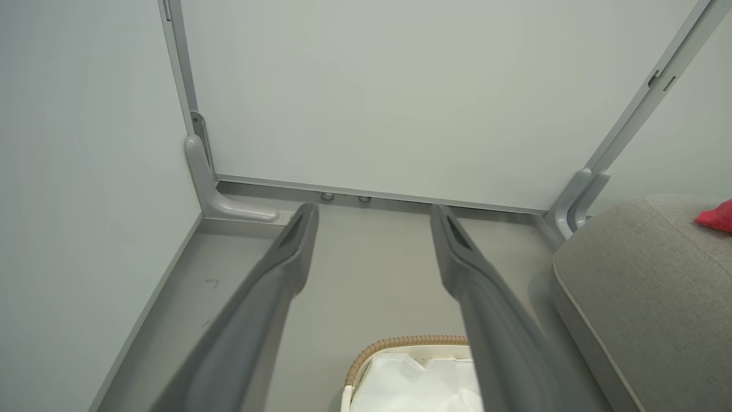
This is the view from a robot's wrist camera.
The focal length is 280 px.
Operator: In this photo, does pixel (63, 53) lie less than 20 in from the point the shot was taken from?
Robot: yes
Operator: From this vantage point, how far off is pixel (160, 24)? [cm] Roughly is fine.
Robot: ~37 cm
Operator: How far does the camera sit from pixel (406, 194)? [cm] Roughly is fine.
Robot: ~76 cm
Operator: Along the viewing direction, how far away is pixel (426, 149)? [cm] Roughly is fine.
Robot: ~68 cm
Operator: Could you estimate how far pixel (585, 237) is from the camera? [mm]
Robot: ~532 mm
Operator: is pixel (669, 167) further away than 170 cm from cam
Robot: no
